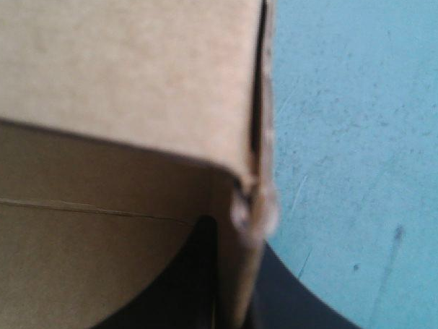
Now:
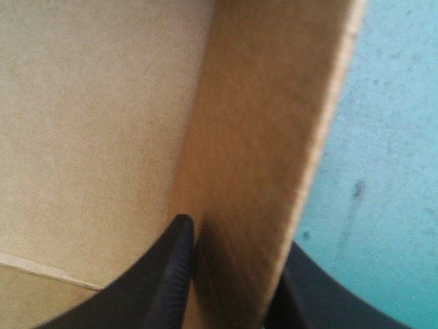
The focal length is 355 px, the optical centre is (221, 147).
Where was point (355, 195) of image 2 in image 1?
[396, 237]
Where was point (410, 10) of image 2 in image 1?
[436, 104]
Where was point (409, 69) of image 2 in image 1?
[435, 144]
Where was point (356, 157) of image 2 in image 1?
[397, 206]
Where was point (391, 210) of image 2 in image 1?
[424, 253]
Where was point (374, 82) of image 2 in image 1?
[411, 150]
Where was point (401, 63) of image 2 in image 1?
[430, 139]
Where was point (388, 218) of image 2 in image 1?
[422, 260]
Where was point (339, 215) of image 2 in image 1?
[383, 253]
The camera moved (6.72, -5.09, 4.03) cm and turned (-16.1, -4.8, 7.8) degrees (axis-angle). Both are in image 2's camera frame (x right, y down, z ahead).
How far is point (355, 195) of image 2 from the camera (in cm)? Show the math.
Same point in image 1: (396, 237)
Lens distortion: small
With the camera's turn undone = (396, 237) rotated by (16.1, 4.8, -7.8) degrees = (434, 110)
Shift in y = 110 − 195 = -85 px
Pixels from centre = 110 − 147 = -37 px
Depth = (focal length × move down − pixels from centre × move ahead) ÷ shift = (355 × (-5.09) − (-37) × 4.03) ÷ (-85) = (-1806.95 − (-149.11)) ÷ (-85) = -1657.84 ÷ (-85) = 19.5 cm
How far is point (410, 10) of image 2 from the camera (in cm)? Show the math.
Same point in image 1: (436, 104)
Lens distortion: small
With the camera's turn undone = (436, 104) rotated by (16.1, 4.8, -7.8) degrees = (486, -47)
Shift in x = 486 − 410 = 76 px
Pixels from centre = 486 − 221 = 265 px
Depth = (focal length × move right − pixels from centre × move ahead) ÷ shift = (355 × 6.72 − 265 × 4.03) ÷ 76 = (2385.6 − 1067.95) ÷ 76 = 1317.65 ÷ 76 = 17.3 cm
